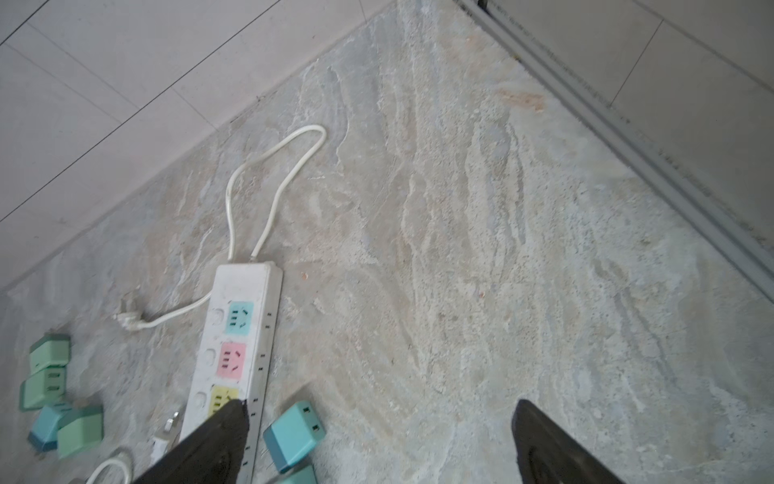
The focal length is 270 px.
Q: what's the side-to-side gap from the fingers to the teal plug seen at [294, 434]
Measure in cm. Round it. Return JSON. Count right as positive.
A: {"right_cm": -8}
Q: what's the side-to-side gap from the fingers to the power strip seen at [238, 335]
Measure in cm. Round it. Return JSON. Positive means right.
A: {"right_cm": -16}
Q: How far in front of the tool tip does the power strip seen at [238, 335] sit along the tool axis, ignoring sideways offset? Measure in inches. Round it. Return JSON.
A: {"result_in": 7}
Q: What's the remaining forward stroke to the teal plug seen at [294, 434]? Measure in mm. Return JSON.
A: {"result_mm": 100}
